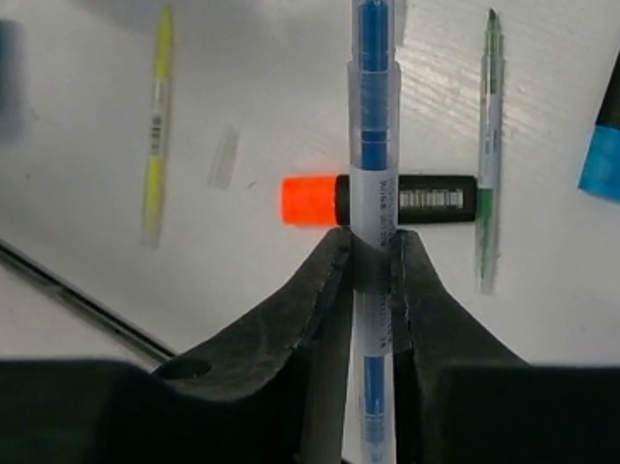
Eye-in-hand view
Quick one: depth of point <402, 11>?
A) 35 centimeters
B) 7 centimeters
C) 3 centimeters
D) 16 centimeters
A)

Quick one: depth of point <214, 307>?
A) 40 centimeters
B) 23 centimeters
A)

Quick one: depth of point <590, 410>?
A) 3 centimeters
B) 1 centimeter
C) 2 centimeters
A)

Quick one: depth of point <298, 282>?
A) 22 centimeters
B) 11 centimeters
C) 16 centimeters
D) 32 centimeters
B)

